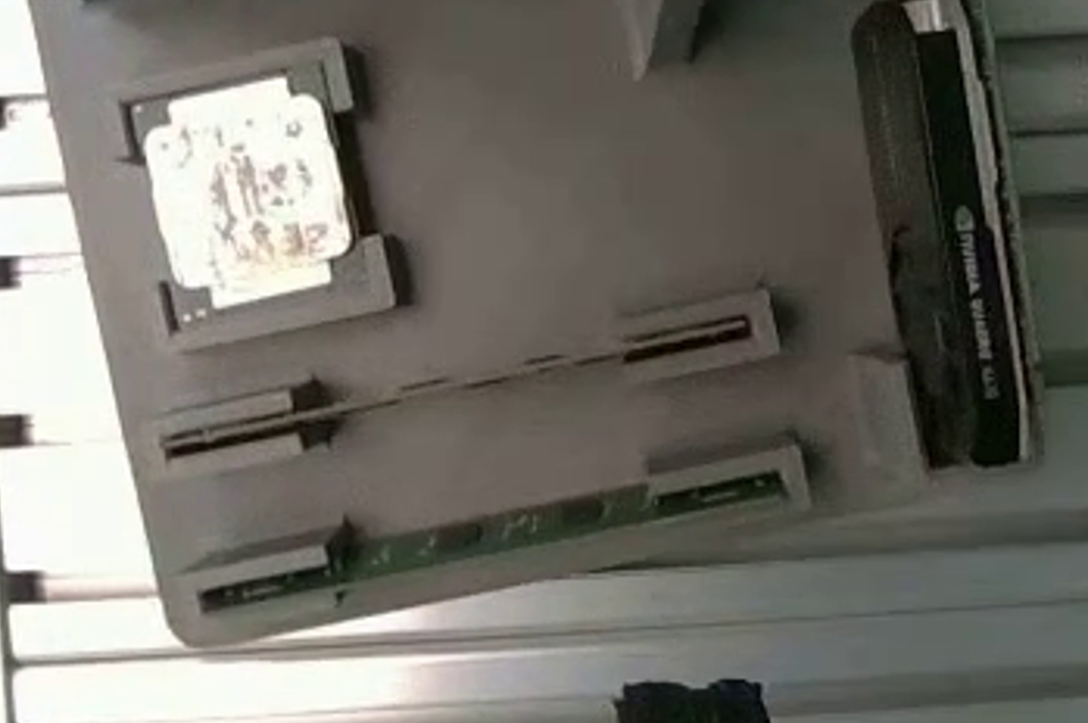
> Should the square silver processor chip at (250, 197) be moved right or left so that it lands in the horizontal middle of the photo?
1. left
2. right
2.
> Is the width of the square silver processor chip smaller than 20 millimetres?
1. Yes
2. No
2.
